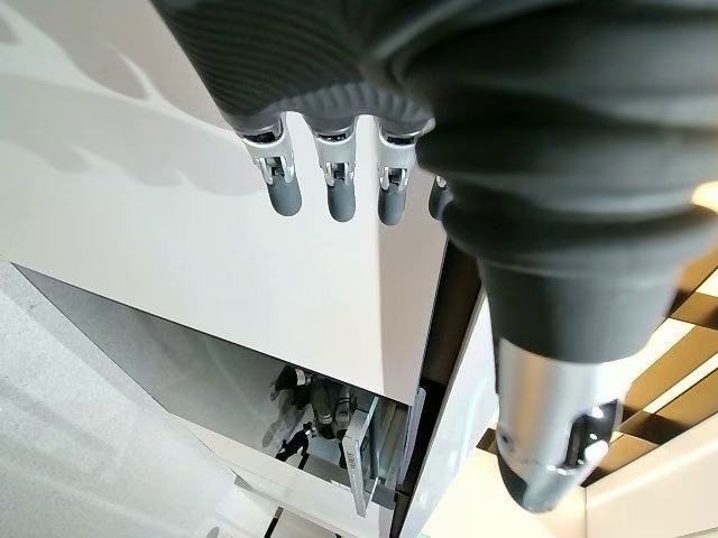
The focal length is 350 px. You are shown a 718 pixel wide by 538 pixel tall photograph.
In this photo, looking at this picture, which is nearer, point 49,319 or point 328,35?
point 328,35

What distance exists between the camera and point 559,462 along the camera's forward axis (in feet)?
0.270

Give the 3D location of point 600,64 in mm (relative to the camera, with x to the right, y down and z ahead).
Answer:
(27, -26, 41)

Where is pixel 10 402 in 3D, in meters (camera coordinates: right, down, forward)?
(-0.709, 0.227, 0.693)

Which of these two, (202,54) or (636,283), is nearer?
(636,283)

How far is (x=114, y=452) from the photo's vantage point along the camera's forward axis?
0.894m

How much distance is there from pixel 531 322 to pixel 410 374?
1.080 ft

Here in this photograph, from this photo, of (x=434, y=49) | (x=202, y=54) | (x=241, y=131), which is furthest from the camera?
(x=241, y=131)

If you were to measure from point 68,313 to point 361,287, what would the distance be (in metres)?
0.763

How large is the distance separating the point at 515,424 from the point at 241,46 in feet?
0.335

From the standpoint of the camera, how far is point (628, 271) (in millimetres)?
52

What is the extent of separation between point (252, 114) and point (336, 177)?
0.079 meters

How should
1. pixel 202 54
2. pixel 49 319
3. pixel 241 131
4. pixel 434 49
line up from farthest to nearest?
1. pixel 49 319
2. pixel 241 131
3. pixel 202 54
4. pixel 434 49

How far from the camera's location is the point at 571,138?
1.78 inches

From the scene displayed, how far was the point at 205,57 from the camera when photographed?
0.253ft

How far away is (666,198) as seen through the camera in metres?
0.048

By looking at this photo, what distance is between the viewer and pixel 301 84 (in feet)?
0.264

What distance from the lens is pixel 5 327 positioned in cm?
66.5

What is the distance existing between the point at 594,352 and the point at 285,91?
0.086 m

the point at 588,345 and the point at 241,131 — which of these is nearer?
the point at 588,345

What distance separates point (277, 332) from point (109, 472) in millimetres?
830

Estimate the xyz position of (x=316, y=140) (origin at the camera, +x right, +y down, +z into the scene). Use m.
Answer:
(-0.022, -0.065, 0.153)

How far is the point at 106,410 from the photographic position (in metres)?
0.860
